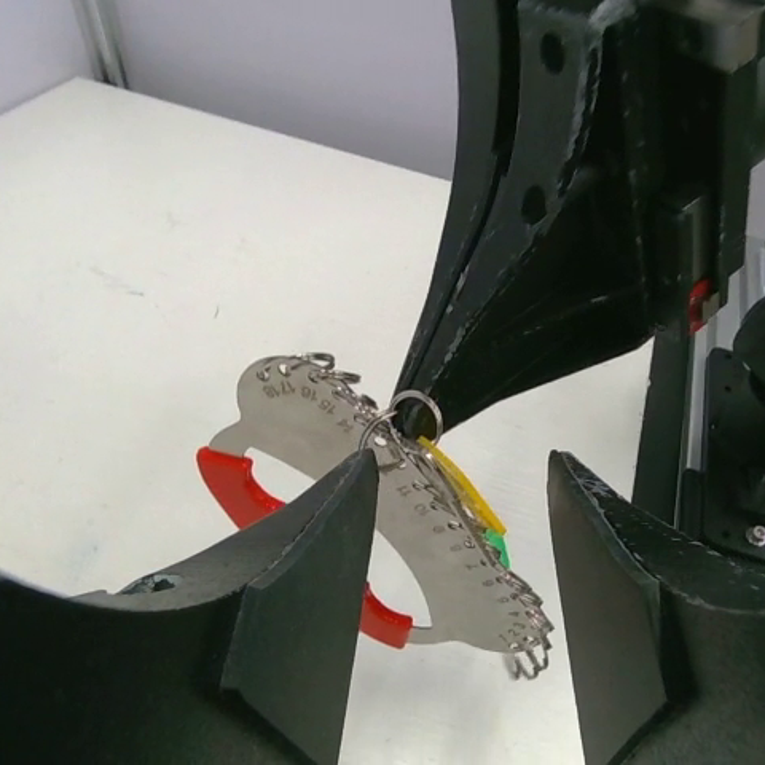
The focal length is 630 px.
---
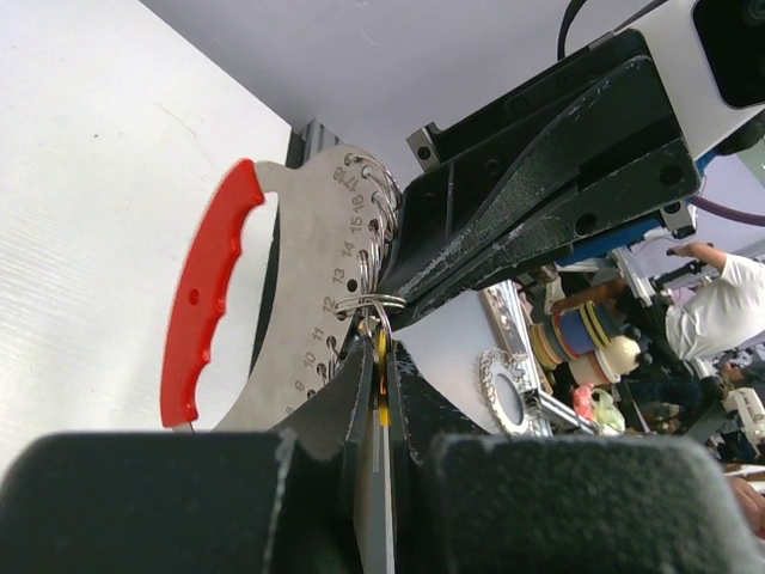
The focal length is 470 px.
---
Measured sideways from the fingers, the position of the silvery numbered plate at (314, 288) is 22 mm to the left.
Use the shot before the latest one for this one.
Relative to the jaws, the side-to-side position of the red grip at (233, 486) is 84 mm to the left.
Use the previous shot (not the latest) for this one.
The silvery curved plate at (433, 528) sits 59 mm from the gripper's fingertips.
